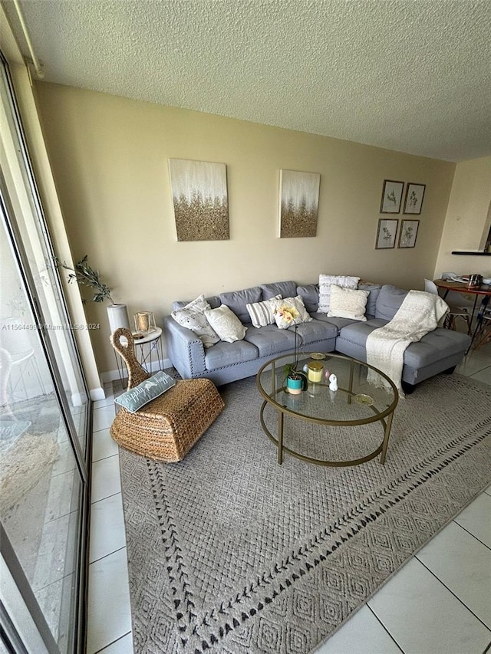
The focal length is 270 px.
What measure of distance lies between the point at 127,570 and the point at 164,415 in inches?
29.4

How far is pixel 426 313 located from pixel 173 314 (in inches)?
99.6

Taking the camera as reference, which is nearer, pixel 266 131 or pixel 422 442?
pixel 422 442

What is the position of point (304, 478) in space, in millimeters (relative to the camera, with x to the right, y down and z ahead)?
(360, 931, 1676)

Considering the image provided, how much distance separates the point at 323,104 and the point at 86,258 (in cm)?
254

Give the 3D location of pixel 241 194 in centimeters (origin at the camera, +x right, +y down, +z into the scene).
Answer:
(-5, -145, 299)

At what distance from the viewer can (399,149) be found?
12.5 feet

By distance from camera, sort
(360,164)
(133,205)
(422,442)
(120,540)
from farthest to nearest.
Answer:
1. (360,164)
2. (133,205)
3. (422,442)
4. (120,540)

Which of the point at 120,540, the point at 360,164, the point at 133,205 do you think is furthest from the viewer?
the point at 360,164

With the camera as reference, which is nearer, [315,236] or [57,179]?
[57,179]

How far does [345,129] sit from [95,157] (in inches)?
103

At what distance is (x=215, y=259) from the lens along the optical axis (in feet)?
9.96

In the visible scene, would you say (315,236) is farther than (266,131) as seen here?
Yes

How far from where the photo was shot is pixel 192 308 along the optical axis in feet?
8.89

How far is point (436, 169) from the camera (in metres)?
4.38

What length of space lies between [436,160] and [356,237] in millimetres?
1992

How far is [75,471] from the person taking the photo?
1553 millimetres

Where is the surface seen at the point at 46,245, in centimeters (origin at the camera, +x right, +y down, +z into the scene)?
(-150, -61, 206)

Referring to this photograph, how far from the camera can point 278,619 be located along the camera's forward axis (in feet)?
3.53

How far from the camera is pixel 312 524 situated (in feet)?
4.64

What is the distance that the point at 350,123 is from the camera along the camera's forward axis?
2.90m

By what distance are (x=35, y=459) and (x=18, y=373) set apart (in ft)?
1.17

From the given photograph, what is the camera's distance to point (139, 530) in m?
1.40
